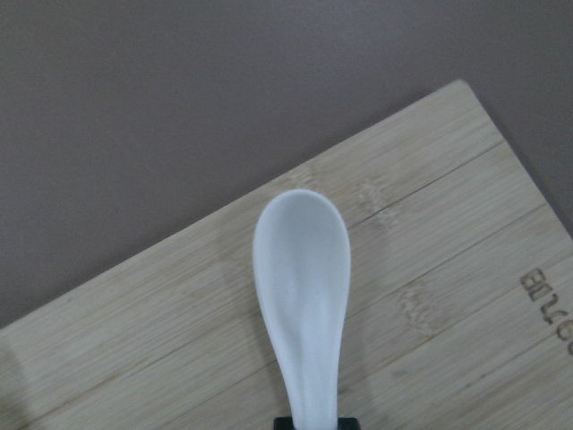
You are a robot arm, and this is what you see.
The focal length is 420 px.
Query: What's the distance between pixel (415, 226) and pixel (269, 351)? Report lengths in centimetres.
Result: 7.8 cm
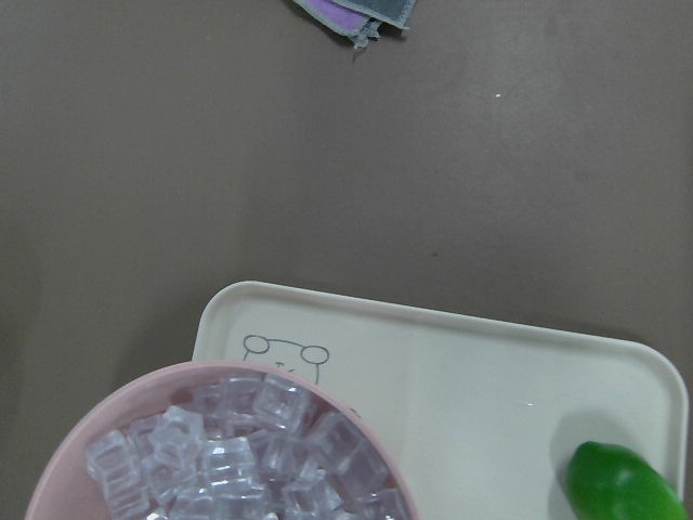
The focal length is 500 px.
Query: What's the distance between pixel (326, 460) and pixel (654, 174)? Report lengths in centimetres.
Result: 27.9 cm
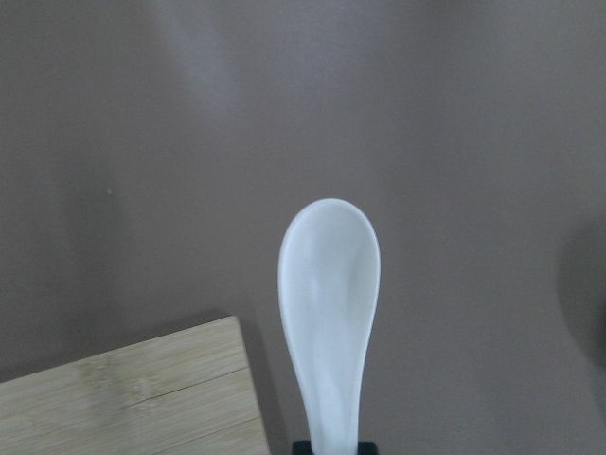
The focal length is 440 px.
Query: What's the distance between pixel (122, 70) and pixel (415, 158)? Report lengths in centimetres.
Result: 22.8 cm
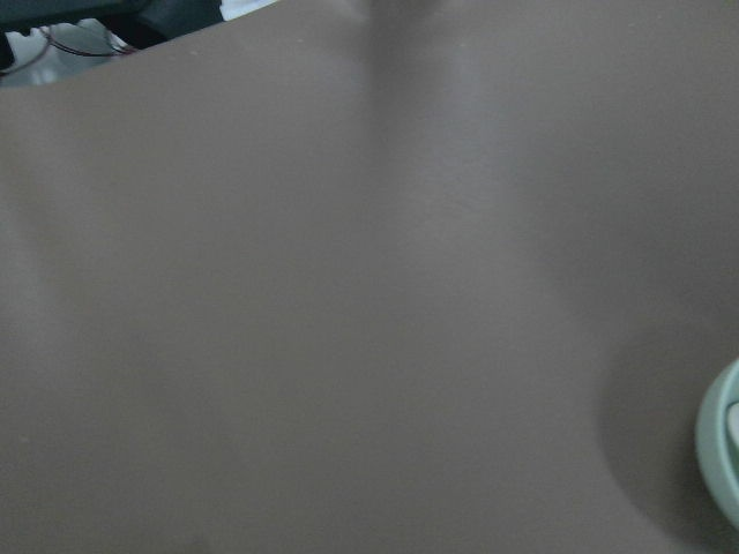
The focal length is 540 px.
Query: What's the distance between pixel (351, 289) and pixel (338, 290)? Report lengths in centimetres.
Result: 0.8 cm
